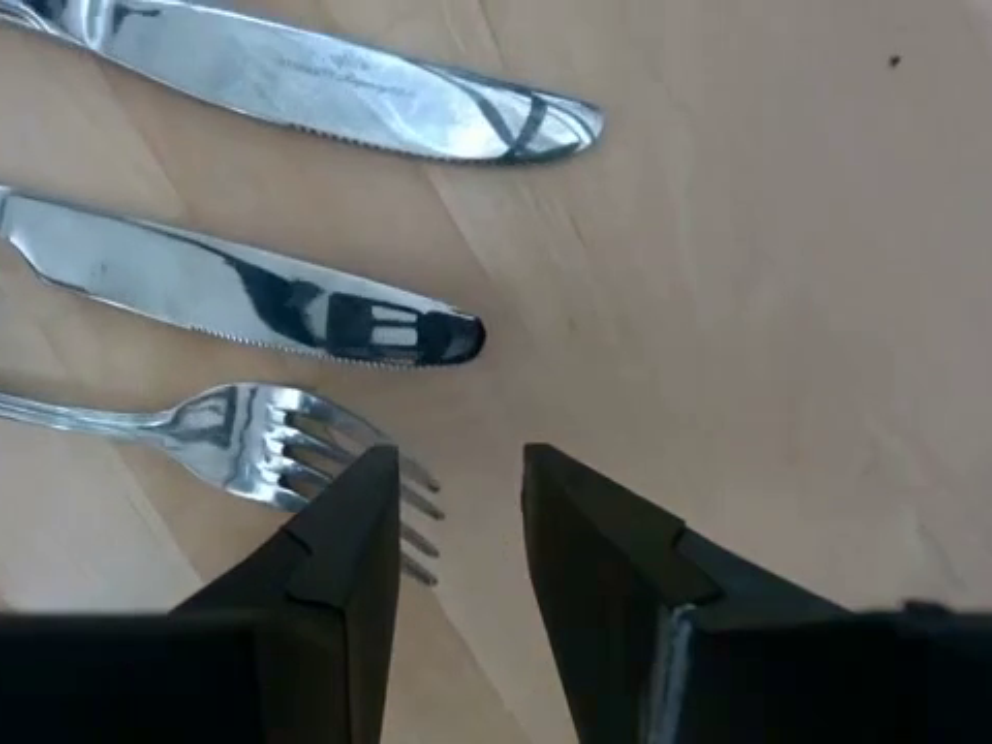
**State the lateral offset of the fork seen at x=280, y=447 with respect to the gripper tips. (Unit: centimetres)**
3.7 centimetres left, more or less.

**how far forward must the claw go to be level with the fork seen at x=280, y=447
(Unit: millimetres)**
Estimated 38 millimetres.

